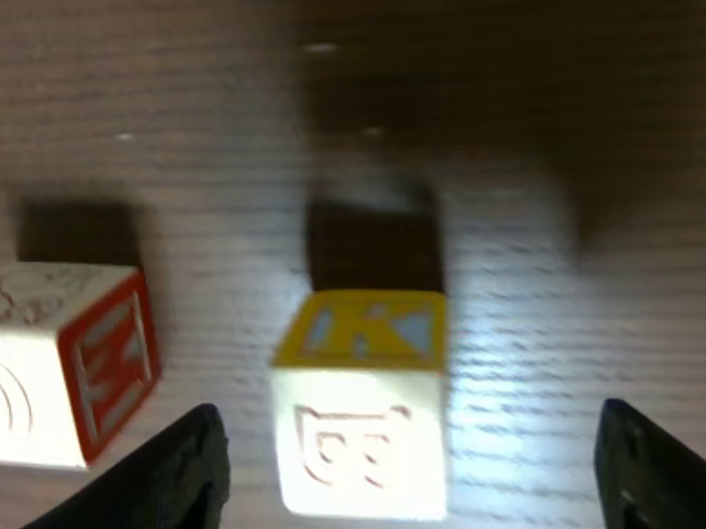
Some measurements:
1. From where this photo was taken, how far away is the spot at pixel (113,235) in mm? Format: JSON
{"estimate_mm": 128}
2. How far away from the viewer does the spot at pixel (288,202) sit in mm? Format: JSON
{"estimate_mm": 118}
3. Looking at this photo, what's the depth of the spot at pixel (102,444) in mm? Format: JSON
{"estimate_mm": 120}
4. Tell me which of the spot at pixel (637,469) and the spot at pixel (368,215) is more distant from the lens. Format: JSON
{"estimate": "spot at pixel (368,215)"}
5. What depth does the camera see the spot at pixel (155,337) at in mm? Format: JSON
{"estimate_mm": 136}
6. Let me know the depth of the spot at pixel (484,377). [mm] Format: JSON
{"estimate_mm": 125}
